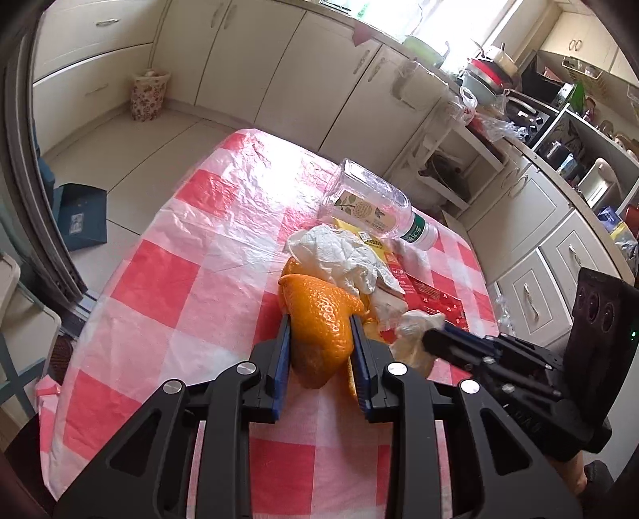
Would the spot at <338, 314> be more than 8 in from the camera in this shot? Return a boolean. false
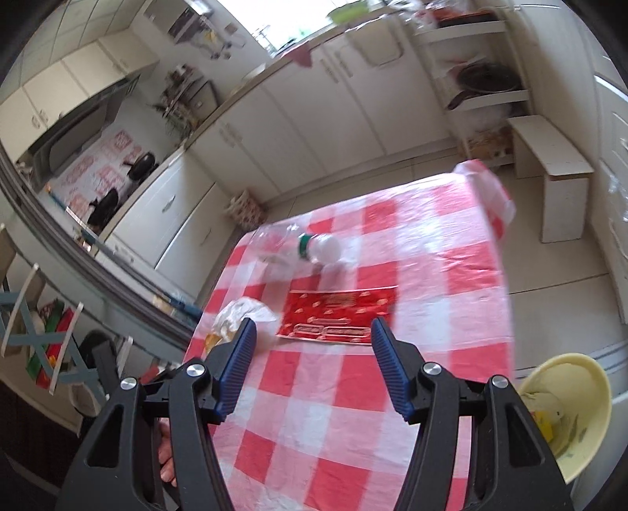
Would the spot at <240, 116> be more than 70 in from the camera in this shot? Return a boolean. false
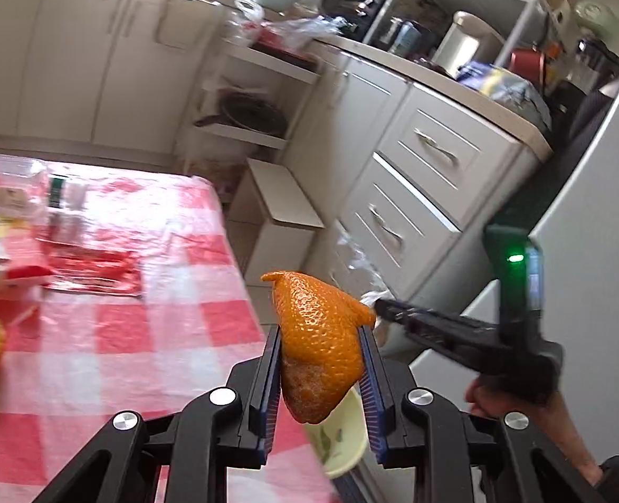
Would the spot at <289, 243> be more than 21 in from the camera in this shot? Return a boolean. true
